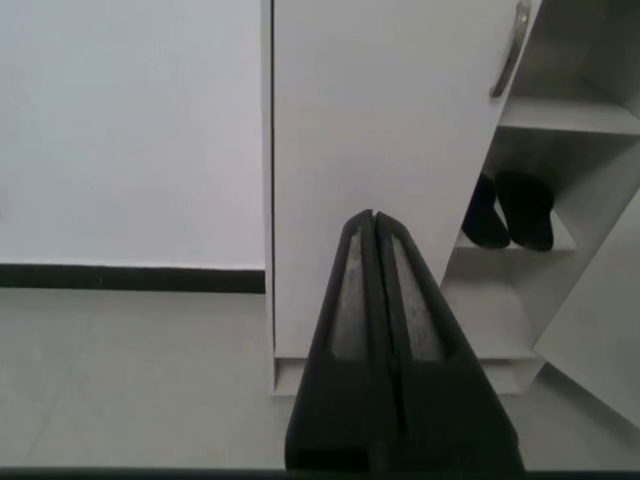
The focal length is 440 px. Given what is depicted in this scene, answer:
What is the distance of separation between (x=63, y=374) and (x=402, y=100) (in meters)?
0.819

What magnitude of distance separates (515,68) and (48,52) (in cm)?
67.2

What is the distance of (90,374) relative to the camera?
2.820 feet

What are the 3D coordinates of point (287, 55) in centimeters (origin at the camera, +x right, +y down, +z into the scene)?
(-3.0, -17.0, 40.3)

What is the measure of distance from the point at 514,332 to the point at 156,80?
78.4 cm

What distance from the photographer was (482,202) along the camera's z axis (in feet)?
2.437

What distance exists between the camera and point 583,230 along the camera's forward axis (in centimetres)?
68.8

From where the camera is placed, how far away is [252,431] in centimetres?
79.6

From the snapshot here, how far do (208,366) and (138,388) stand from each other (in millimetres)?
135

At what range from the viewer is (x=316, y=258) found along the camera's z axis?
0.580 m

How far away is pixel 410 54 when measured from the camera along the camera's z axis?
1.356 feet

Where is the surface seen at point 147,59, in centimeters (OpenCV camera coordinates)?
(-26.9, -28.2, 69.1)

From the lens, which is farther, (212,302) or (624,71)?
(212,302)

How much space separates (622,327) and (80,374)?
962mm

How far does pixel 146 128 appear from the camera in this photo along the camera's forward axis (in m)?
0.765

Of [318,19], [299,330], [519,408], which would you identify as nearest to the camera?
[318,19]

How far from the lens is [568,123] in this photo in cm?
55.3

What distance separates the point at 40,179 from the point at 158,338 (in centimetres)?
37.8

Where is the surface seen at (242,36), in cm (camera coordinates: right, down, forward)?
(-11.8, -31.0, 67.0)

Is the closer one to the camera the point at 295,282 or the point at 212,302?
the point at 295,282

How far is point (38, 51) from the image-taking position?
2.236ft

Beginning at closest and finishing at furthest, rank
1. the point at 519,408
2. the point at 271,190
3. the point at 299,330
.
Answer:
the point at 271,190 → the point at 299,330 → the point at 519,408

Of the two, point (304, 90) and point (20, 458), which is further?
point (20, 458)
